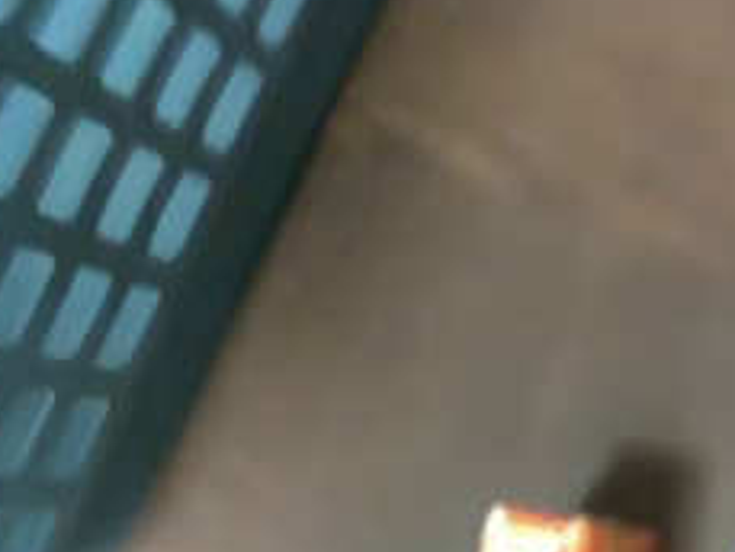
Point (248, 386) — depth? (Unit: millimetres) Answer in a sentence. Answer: The z-distance from the camera to point (248, 386) is 352 millimeters.
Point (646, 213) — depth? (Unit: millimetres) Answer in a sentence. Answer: The z-distance from the camera to point (646, 213) is 291 millimeters.
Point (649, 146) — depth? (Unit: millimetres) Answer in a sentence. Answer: The z-distance from the camera to point (649, 146) is 296 millimeters.
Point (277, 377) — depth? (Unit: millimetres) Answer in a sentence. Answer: The z-distance from the camera to point (277, 377) is 346 millimeters.
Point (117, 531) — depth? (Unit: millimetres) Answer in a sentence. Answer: The z-distance from the camera to point (117, 531) is 351 millimeters.
